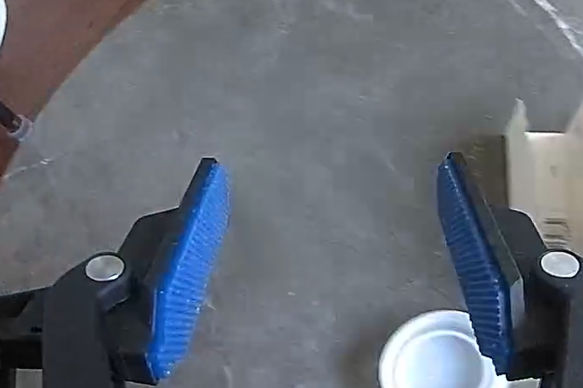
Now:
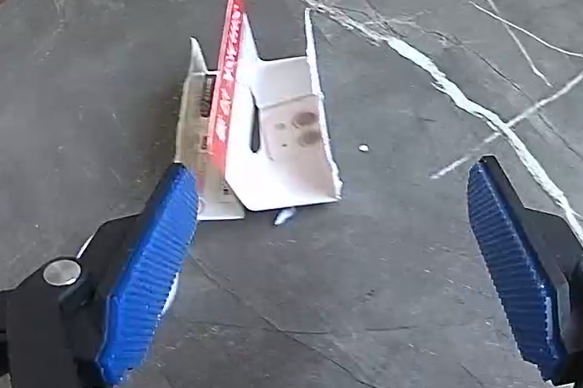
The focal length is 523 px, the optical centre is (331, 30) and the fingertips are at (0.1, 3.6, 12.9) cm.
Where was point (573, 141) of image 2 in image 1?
out of view
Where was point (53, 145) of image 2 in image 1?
[299, 183]
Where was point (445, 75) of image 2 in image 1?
out of view
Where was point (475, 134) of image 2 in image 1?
out of view
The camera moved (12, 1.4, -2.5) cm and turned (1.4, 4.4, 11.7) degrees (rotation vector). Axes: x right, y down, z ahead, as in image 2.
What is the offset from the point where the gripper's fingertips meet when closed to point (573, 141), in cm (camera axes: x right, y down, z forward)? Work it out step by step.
In image 1: out of view, so can't triangulate
Depth ≈ 17.5 cm
Right of the camera ≈ 8.9 cm
Down from the camera ≈ 4.1 cm
Offset = (right, down, depth) - fingertips = (8.9, 4.1, 17.5) - (0.1, 3.6, 12.9) = (8.8, 0.5, 4.6) cm
Between the fingers? no
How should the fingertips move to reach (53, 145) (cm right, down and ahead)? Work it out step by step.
In image 1: (299, 183)
Lens distortion: too large to triangulate
Depth ≈ 22.1 cm
Right of the camera ≈ -13.4 cm
Down from the camera ≈ 5.5 cm
Offset = (right, down, depth) - fingertips = (-13.4, 5.5, 22.1) - (0.1, 3.6, 12.9) = (-13.5, 1.9, 9.2) cm
Between the fingers? no
